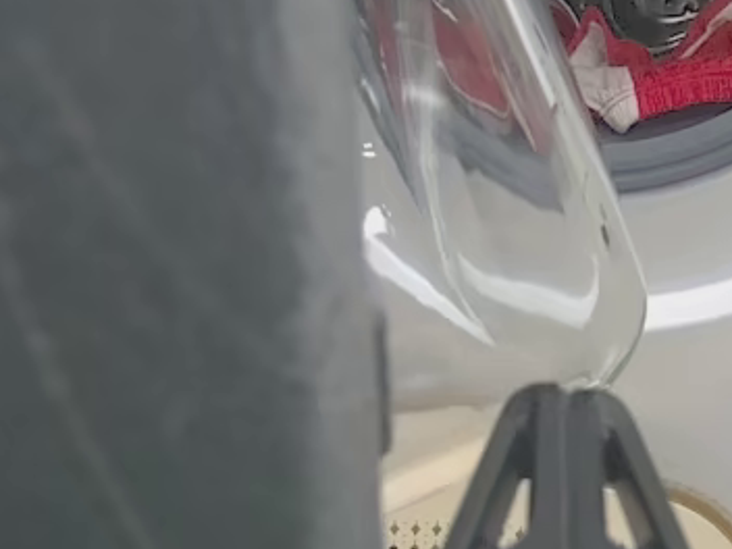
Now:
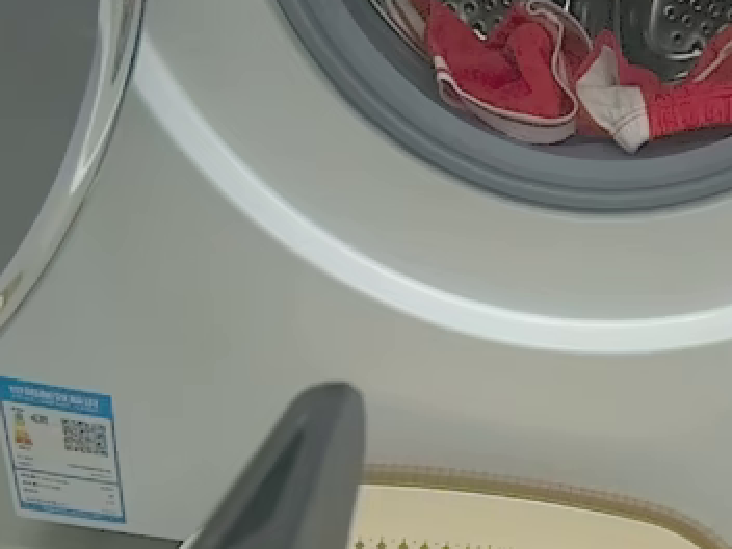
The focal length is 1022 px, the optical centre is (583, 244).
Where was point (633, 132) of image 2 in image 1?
[622, 113]
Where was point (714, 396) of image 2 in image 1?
[715, 369]
